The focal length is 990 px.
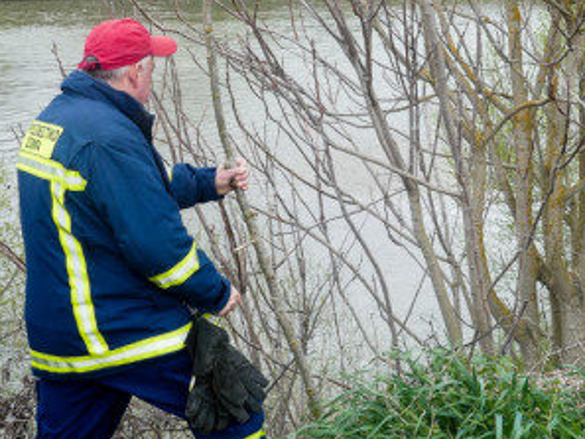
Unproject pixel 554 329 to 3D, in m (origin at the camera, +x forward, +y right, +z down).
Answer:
(5.60, 1.50, 0.63)

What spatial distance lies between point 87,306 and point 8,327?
321 inches

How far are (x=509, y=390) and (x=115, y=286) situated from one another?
129cm

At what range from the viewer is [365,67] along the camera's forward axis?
11.7 ft

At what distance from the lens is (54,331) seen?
128 inches

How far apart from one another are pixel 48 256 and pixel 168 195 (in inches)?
17.0

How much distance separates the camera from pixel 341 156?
43.2 feet

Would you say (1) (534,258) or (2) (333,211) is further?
(2) (333,211)

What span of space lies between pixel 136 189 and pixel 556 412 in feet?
4.87

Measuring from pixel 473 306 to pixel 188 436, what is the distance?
3265 mm

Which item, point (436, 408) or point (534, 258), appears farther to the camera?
point (534, 258)

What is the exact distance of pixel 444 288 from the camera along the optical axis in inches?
181

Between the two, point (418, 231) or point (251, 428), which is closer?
point (251, 428)

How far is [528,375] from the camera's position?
326 centimetres

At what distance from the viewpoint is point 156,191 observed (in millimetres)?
3144

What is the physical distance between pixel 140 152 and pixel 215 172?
534mm

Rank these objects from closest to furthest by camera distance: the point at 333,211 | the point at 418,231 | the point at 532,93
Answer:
the point at 418,231 < the point at 532,93 < the point at 333,211

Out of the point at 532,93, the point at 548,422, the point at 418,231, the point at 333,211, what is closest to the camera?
the point at 548,422

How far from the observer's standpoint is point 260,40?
3695mm

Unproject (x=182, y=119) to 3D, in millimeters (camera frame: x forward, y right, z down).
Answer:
(4678, -511, -472)

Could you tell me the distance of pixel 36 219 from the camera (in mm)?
3228

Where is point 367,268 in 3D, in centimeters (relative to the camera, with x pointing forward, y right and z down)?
(1148, 88, 57)

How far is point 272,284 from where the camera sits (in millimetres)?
4312
